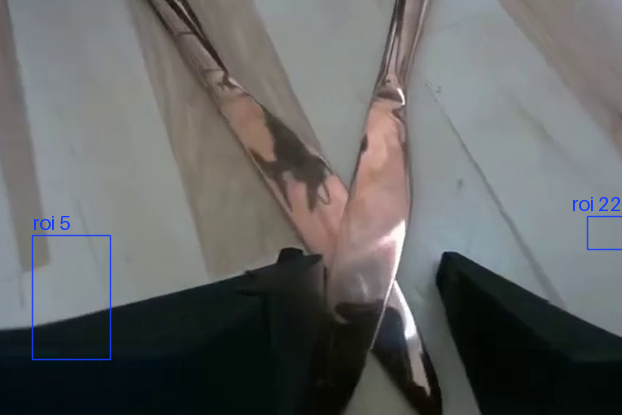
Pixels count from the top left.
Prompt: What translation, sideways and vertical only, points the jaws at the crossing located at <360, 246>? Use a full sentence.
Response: To point right at the crossing located at <360, 246>, I need to shift 0.8 cm to the left and 1.3 cm up.

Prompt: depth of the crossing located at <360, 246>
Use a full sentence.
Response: Along the camera's viewing axis, the crossing located at <360, 246> is 9.5 cm out.

